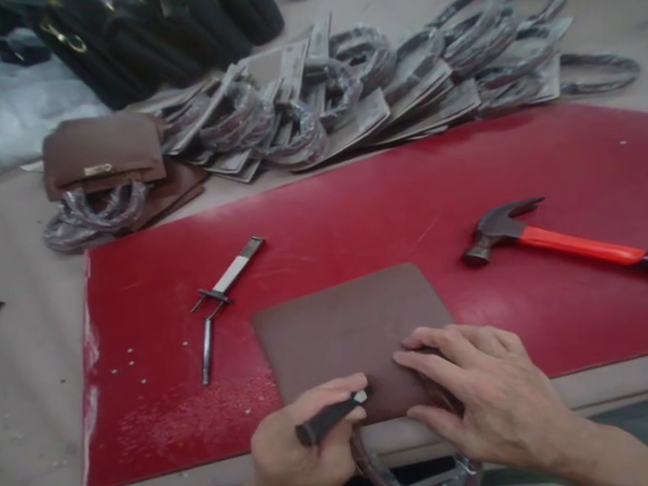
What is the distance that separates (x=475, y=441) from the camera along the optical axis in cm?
19.4

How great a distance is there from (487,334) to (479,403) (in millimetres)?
69

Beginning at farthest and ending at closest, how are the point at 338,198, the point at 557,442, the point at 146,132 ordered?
the point at 146,132, the point at 338,198, the point at 557,442

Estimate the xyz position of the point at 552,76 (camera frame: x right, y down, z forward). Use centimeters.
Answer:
(28.9, -27.3, 46.2)

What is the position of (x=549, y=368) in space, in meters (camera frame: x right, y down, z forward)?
(0.188, 0.138, 0.247)

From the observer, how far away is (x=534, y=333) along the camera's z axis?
0.871 feet

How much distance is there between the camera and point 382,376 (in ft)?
0.878

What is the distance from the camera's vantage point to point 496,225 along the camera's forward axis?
1.047 ft

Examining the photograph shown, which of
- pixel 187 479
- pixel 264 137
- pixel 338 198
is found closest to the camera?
pixel 187 479

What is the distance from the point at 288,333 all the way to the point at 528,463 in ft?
0.741

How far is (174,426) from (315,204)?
1.177ft

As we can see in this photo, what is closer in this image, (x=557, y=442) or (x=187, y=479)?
(x=557, y=442)

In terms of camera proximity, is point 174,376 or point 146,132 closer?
point 174,376

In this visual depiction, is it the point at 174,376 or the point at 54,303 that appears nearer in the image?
the point at 174,376

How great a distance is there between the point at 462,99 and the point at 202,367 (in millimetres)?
514

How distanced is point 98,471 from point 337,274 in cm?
35.2

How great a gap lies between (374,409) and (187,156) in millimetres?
551

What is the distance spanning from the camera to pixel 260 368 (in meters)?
0.297

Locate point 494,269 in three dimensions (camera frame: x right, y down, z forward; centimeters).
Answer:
(16.4, 3.5, 30.9)

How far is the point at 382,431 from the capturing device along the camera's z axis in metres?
0.258

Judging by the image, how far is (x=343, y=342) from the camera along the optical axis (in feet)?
0.965

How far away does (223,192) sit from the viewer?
0.508 meters

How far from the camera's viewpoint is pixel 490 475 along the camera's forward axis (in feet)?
0.920
